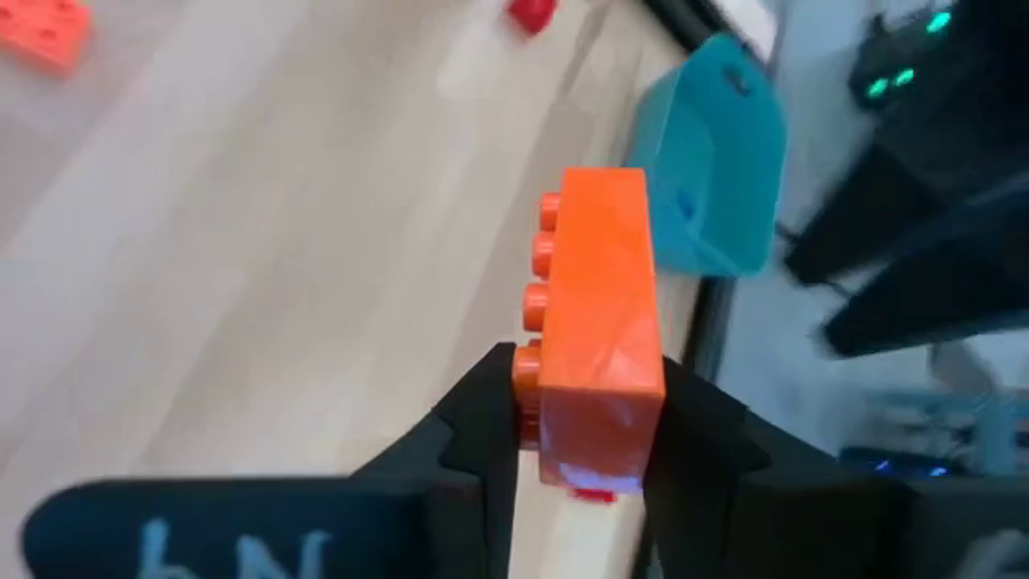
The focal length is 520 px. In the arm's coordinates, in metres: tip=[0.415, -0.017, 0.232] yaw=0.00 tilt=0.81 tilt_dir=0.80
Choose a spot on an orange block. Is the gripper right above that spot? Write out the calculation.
Orange block: pixel (598, 328)
Where the gripper would land: (281, 381)
Error right in the image ≈ -0.012 m, ignoring height (the point only appears right of the landing spot because of the viewpoint)
Error up in the image ≈ 0.008 m
Image right, in the arm's axes = (cos(yaw), sin(yaw)) = (cos(0.00), sin(0.00)) = (1.000, 0.000)
Image up, in the arm's axes = (-sin(yaw), cos(yaw)) = (0.000, 1.000)
Move = error right × image right + error up × image up = -0.012 × (1.000, 0.000) + 0.008 × (0.000, 1.000) = (-0.012, 0.008) m
Target = tip + move = (0.415, -0.017) + (-0.012, 0.008) = (0.403, -0.009) m
Distance to move = √((-0.012)² + 0.008²) = 0.014 m
Lined up (within 0.02 m)? 0.014 < 0.02, so yes
